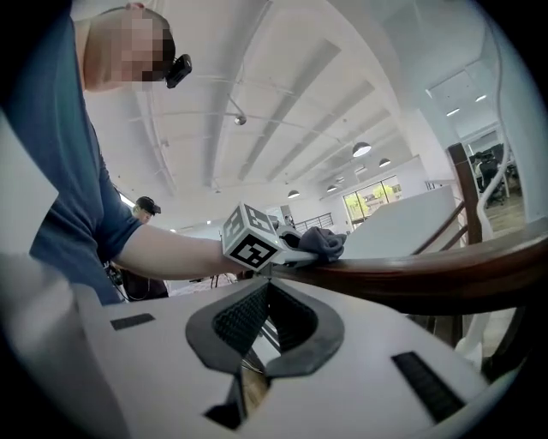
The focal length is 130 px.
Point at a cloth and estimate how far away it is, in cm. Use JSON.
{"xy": [320, 241], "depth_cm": 24.9}
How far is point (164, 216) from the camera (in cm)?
417.4
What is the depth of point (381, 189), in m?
5.162
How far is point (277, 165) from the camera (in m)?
5.040
